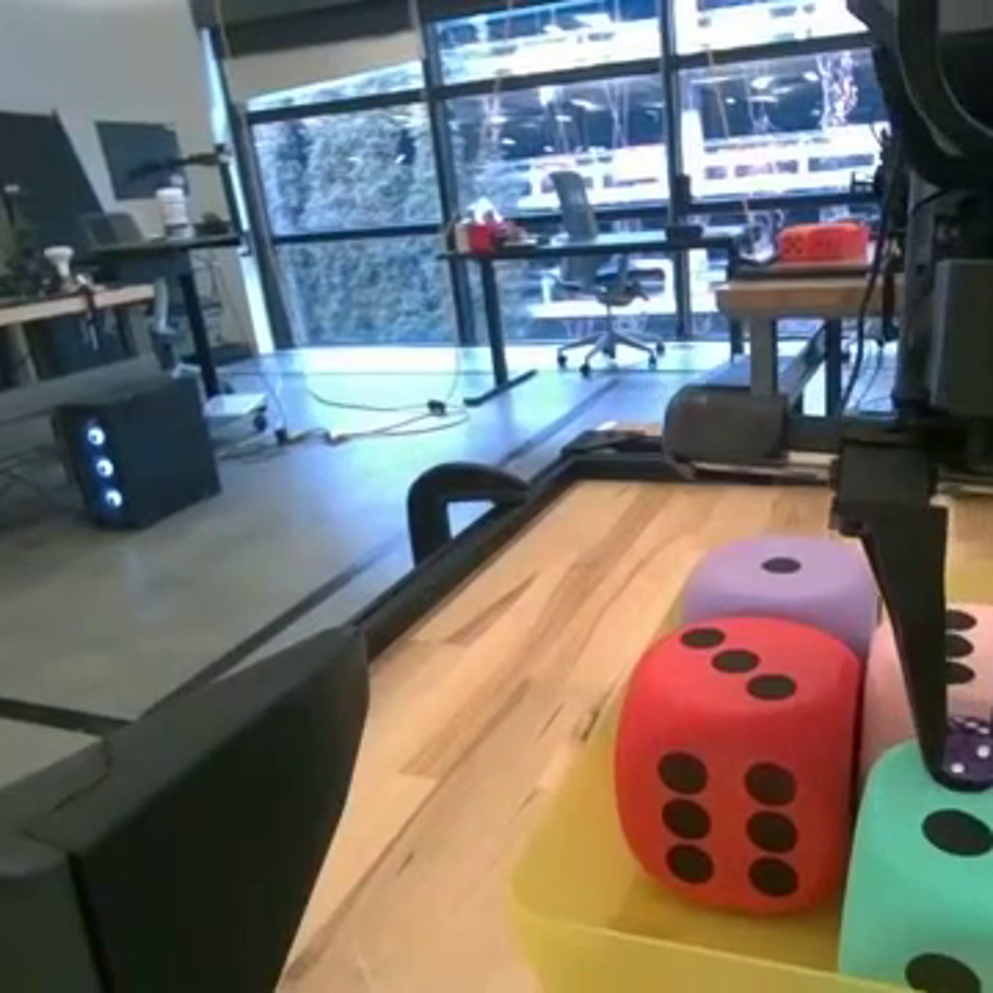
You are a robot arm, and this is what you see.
Operator: Estimate the gripper-frame move that brings the fingertips to the dice near (977, 906). [centimetres] Format: JSON Positive means right and up and forward.
Robot: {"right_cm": 7.1, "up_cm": -10.2, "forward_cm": 6.5}
Operator: The red die near (737, 721) within 30 centimetres of the fingers' ends? Format: JSON
Robot: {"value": true}
Operator: Should the hand be moved left or right to match up with the purple die near (798, 580)? Format: JSON
Robot: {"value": "right"}
Operator: My fingers vs the pink die near (977, 622): how far apart, left to right in centimetres? Format: JSON Positive means right.
Robot: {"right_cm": 11.9}
